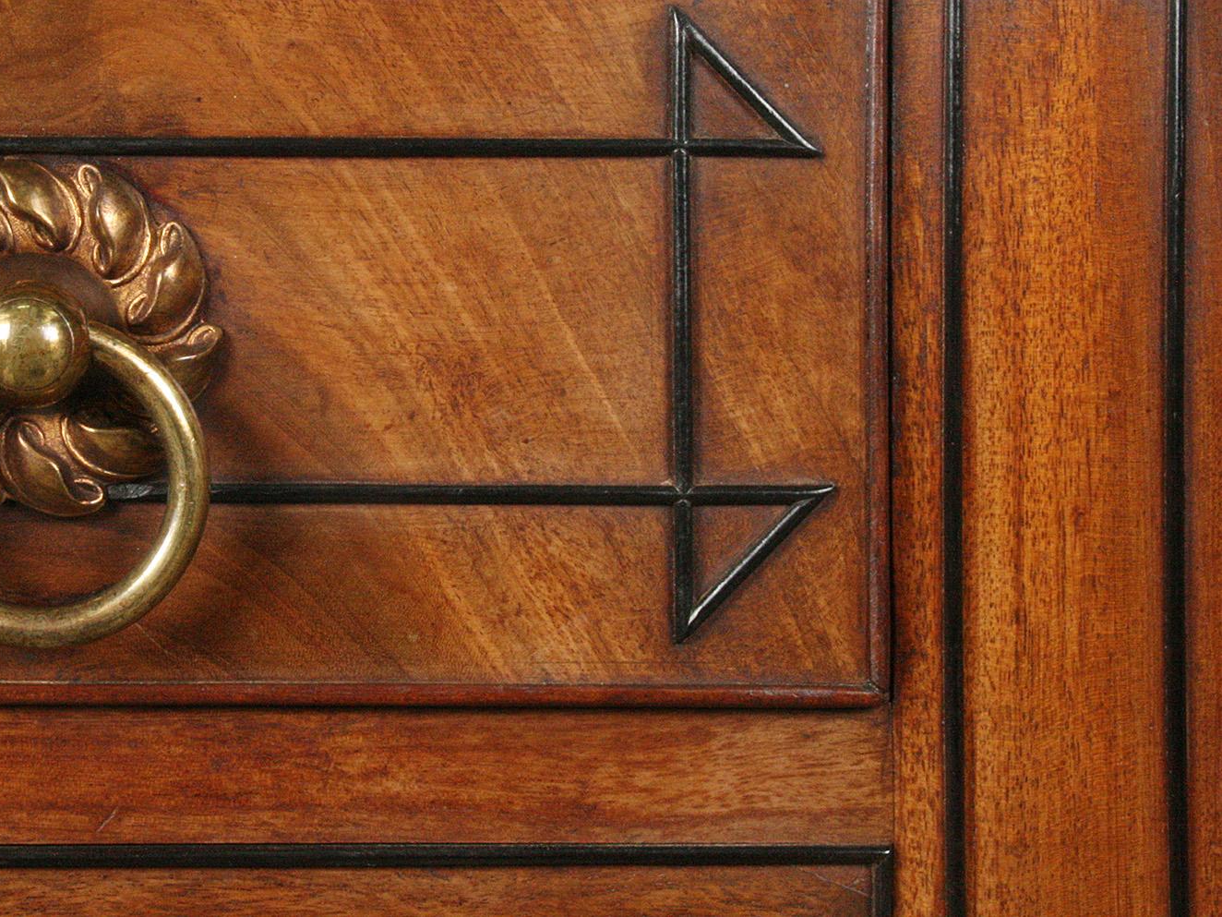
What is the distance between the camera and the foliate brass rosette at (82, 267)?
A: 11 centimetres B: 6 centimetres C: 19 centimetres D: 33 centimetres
D

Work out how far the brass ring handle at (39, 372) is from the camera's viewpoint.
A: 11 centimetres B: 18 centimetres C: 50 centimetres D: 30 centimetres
D

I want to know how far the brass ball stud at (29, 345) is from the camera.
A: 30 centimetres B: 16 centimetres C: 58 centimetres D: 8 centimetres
A

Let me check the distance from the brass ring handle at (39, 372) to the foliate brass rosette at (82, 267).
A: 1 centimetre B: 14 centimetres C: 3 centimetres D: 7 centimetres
C

